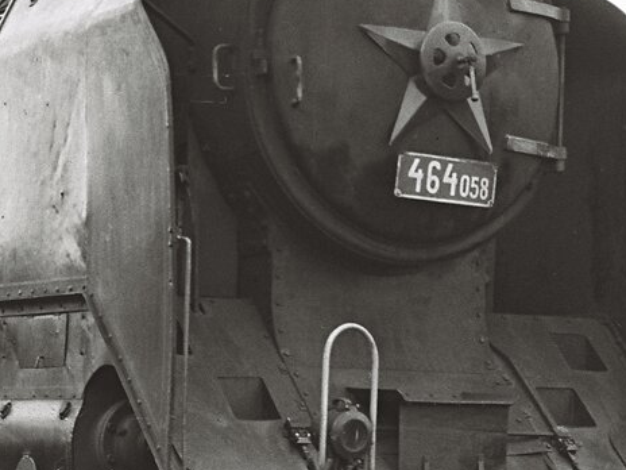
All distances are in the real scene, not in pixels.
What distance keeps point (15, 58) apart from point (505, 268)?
92.2 inches

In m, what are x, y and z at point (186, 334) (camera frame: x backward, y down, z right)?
(-5.91, 0.34, -0.43)

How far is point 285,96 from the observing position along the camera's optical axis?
633 centimetres

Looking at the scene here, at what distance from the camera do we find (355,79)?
6.48 meters

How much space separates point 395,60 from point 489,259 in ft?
3.75

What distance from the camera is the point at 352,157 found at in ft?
21.3

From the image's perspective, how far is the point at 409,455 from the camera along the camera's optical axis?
259 inches

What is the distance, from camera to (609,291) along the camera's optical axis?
785 centimetres

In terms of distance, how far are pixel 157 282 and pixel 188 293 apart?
12 centimetres

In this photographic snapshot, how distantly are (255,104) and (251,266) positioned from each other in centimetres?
69

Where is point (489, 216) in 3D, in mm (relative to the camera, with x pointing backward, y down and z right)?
(-6957, -73, 690)

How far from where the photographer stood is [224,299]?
6628 mm

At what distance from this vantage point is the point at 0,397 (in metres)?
6.90

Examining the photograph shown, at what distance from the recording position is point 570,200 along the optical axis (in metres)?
7.86

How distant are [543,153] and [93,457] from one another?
2201 millimetres

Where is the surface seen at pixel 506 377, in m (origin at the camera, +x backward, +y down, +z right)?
(-7.15, 0.57, 0.78)

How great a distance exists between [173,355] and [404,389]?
1050 mm

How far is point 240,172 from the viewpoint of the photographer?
653 centimetres
